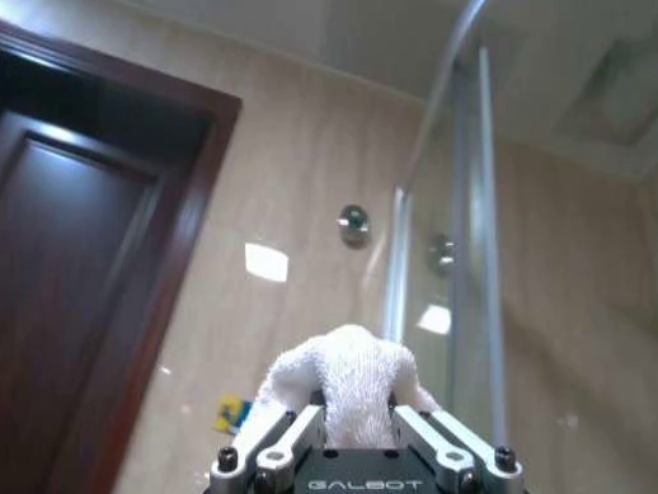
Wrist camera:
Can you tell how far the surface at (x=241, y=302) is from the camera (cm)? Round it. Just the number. 103
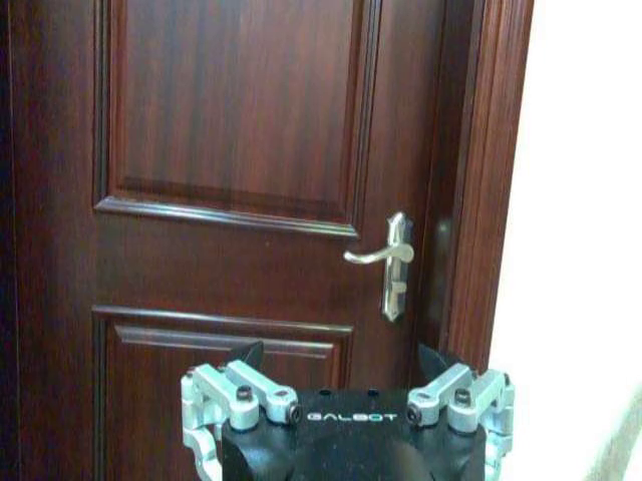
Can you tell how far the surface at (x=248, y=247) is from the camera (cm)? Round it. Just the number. 55
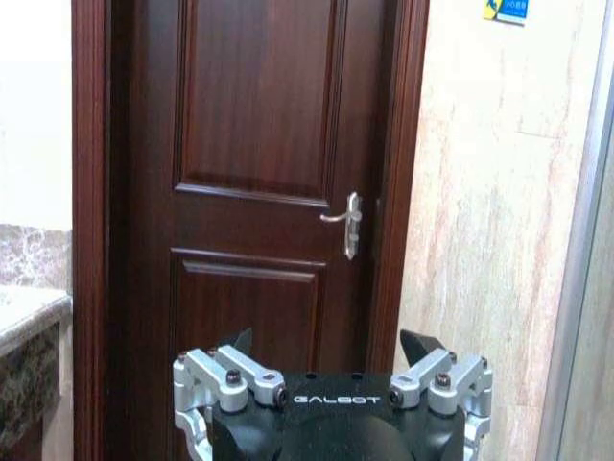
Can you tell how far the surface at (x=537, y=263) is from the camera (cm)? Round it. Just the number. 87
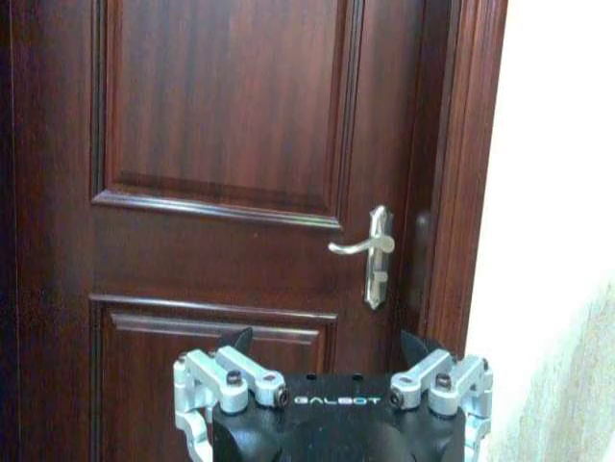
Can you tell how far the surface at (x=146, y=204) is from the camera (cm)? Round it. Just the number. 54
